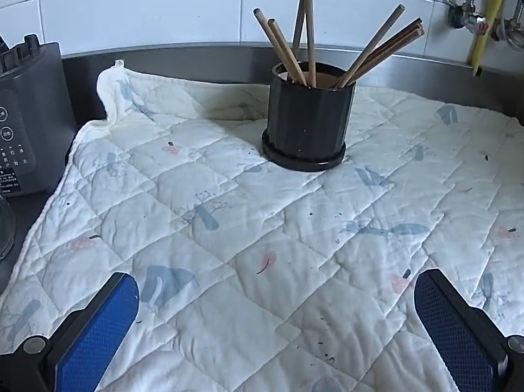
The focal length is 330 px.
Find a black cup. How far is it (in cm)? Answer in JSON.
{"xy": [305, 133], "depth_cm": 38.8}
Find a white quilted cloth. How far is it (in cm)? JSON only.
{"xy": [278, 367], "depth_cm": 21.1}
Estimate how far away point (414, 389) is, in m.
0.195
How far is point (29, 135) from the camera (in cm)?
29.9
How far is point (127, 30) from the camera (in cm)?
44.0
